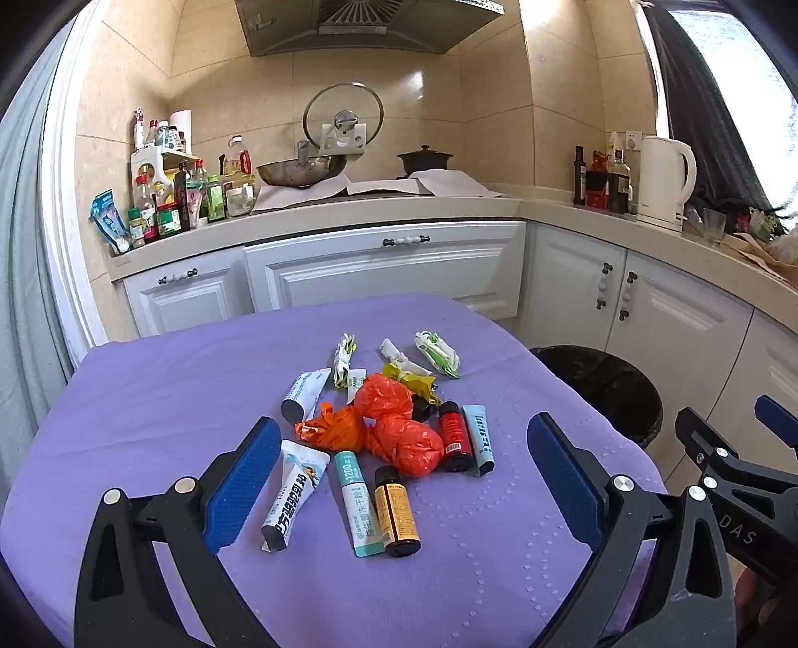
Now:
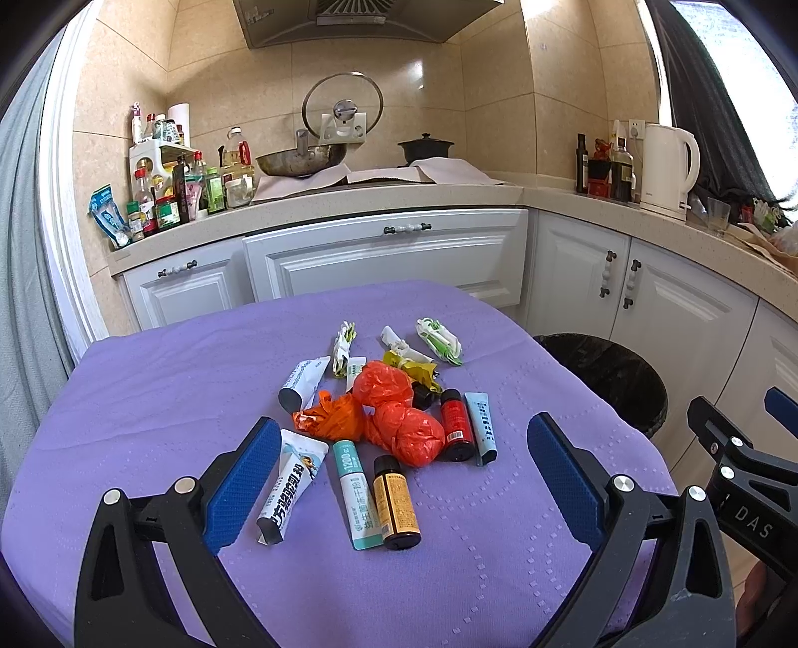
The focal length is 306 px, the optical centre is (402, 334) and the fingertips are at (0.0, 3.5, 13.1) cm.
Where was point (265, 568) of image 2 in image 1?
[268, 574]
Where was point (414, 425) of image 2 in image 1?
[414, 437]
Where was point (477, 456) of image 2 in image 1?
[474, 466]
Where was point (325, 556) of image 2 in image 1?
[327, 562]
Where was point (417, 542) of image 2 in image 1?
[417, 549]
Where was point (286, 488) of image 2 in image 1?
[290, 497]
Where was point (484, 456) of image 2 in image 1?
[481, 467]
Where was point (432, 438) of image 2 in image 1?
[431, 450]
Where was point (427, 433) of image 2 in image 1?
[426, 445]
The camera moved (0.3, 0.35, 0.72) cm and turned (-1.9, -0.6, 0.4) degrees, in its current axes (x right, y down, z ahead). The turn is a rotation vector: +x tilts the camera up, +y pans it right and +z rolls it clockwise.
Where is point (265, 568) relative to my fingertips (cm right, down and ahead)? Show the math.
In image 1: (268, 574)
Lens distortion: significant, but it mostly cancels in the depth
Corrected for the turn = (268, 574) rotated by (1.9, 0.6, -0.4) degrees = (277, 558)
Disparity in x = 277 - 265 = 12 px
Pixels from centre = 277 - 402 = -125 px
Depth = (focal length · move right - pixels from centre · move ahead) / disparity = (306 · 0.3 - (-125) · 0.72) / 12 = (91.8 - (-90)) / 12 = 181.8 / 12 = 15.2 cm
Right of the camera ≈ -9.7 cm
Down from the camera ≈ 16.5 cm
Offset = (right, down, depth) - fingertips = (-9.7, 16.5, 15.2) - (0.0, 3.5, 13.1) = (-9.7, 13.0, 2.1) cm
Would the fingertips close on that exact spot? no
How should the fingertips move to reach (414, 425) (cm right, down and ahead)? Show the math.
In image 1: (414, 437)
Lens distortion: small
Corrected for the turn = (414, 437) rotated by (1.9, 0.6, -0.4) degrees = (418, 426)
Disparity in x = 418 - 414 = 4 px, too small to triangulate
Estimated depth ≈ 21.4 cm
Right of the camera = (x - centre x) · depth / focal length = (414 - 402) · 21.4 / 306 = 0.8 cm
Down from the camera = (y - centre y) · depth / focal length = (425 - 334) · 21.4 / 306 = 6.4 cm
Offset = (right, down, depth) - fingertips = (0.8, 6.4, 21.4) - (0.0, 3.5, 13.1) = (0.8, 2.9, 8.3) cm
Would the fingertips close on that exact spot? no
